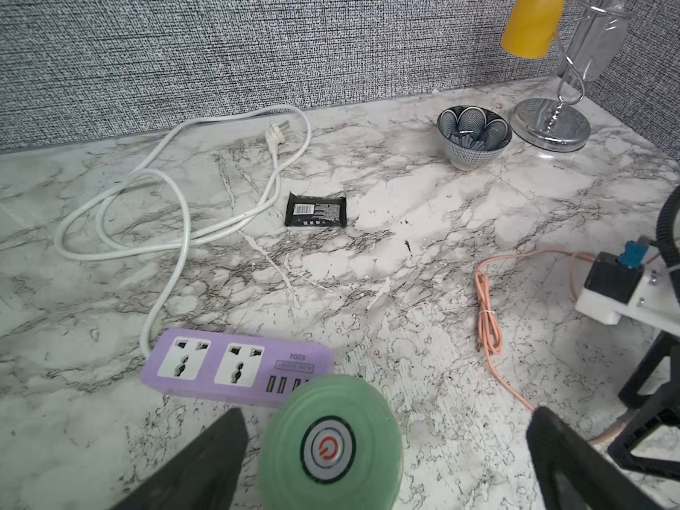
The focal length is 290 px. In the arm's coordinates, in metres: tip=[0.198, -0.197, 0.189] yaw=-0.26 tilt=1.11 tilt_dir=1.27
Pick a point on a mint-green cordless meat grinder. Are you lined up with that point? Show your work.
Mint-green cordless meat grinder: pixel (331, 445)
Going straight down, the gripper lands at: (372, 443)
Offset right in the picture ≈ -0.022 m
Offset up in the picture ≈ -0.001 m
Picture right, in the arm's axes = (cos(yaw), sin(yaw)) = (cos(-0.26), sin(-0.26)) = (0.966, -0.257)
Picture up, in the arm's axes = (-sin(yaw), cos(yaw)) = (0.257, 0.966)
Move = offset right × picture right + offset up × picture up = -0.022 × (0.966, -0.257) + (-0.001) × (0.257, 0.966) = (-0.022, 0.005) m
Goal = tip + move = (0.198, -0.197) + (-0.022, 0.005) = (0.176, -0.192) m
Distance to move = √((-0.022)² + 0.005²) = 0.023 m
Lined up (within 0.02 m)? 0.023 ≥ 0.02, so no
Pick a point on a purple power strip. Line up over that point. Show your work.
Purple power strip: pixel (229, 365)
Going straight down, the gripper lands at: (372, 443)
Offset right in the picture ≈ -0.119 m
Offset up in the picture ≈ 0.062 m
Picture right, in the arm's axes = (cos(yaw), sin(yaw)) = (cos(-0.26), sin(-0.26)) = (0.966, -0.257)
Picture up, in the arm's axes = (-sin(yaw), cos(yaw)) = (0.257, 0.966)
Move = offset right × picture right + offset up × picture up = -0.119 × (0.966, -0.257) + 0.062 × (0.257, 0.966) = (-0.099, 0.090) m
Goal = tip + move = (0.198, -0.197) + (-0.099, 0.090) = (0.099, -0.107) m
Distance to move = √((-0.099)² + 0.090²) = 0.134 m
Lined up to begin with (within 0.02 m)? 0.134 ≥ 0.02, so no
